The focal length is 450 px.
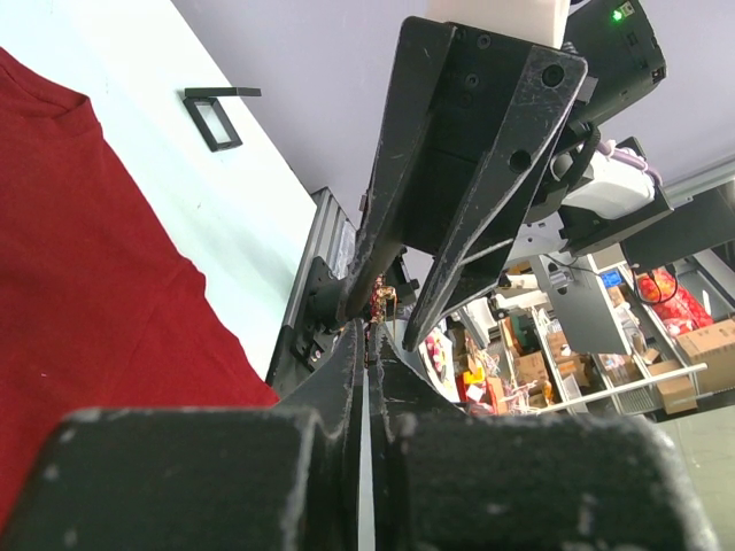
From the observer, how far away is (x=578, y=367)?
4.349 meters

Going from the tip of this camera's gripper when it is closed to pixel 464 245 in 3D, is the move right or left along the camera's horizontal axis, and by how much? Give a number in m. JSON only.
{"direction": "right", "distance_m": 0.037}

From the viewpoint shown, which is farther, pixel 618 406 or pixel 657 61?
pixel 618 406

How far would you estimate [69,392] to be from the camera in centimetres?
28.8

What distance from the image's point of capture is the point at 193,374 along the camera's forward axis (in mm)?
391

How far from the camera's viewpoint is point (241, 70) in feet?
2.343

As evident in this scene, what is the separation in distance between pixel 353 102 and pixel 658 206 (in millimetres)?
484

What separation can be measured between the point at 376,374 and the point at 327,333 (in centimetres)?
52.4

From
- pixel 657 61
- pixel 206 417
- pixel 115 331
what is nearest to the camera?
pixel 206 417

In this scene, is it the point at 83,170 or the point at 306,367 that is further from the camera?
the point at 306,367

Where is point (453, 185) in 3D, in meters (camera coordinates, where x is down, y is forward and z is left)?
(-0.040, 0.191, -0.035)

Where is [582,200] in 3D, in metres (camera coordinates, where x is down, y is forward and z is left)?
(-0.079, 0.449, -0.213)

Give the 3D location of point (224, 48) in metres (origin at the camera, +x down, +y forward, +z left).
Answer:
(-0.359, 0.693, 0.229)

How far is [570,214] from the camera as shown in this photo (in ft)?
1.730

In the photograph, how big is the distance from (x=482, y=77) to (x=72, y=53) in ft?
1.361

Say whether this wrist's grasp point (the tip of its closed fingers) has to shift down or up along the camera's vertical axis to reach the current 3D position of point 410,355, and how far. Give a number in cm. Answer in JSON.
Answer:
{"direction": "down", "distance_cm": 13.7}

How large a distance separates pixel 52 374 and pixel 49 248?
0.091m

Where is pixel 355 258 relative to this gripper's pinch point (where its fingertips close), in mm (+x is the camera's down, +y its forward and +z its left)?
(-25, 24, 4)

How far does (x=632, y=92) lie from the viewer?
0.760 ft

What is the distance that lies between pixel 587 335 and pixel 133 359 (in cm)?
112.8

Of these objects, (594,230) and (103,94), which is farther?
(594,230)

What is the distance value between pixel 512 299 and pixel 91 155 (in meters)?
1.474

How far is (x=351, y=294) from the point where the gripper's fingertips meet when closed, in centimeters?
2.9

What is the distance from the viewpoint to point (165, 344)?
37.5 centimetres

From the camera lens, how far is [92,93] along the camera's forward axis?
16.24 inches

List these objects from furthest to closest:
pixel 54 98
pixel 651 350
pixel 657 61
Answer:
pixel 651 350 → pixel 54 98 → pixel 657 61

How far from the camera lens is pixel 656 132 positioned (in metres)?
0.754
